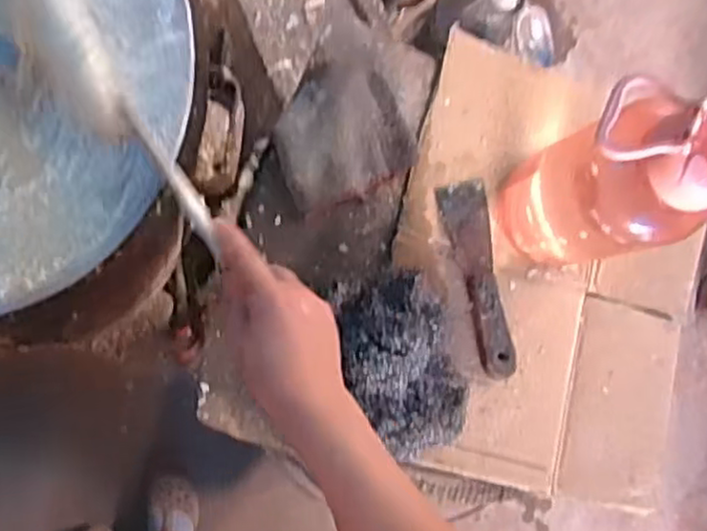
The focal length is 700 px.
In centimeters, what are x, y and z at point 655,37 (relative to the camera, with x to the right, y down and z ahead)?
(64.1, -46.8, 169.4)

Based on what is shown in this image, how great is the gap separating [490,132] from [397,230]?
131 mm

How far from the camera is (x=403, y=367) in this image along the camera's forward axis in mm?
596

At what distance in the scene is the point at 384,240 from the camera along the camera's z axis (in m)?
0.659

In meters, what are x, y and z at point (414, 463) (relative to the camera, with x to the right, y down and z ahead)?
(0.053, 0.177, 0.605)

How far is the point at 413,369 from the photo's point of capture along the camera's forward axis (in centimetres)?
60.5

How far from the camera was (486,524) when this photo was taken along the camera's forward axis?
141.0 centimetres

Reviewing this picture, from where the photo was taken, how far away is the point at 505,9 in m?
1.157

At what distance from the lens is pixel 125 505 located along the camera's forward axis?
124.8cm

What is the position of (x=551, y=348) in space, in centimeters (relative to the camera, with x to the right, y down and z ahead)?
(18.5, 8.4, 67.9)

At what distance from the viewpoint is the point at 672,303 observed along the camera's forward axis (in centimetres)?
71.3

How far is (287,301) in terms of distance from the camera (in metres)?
0.452

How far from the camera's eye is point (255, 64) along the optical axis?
3.406 ft
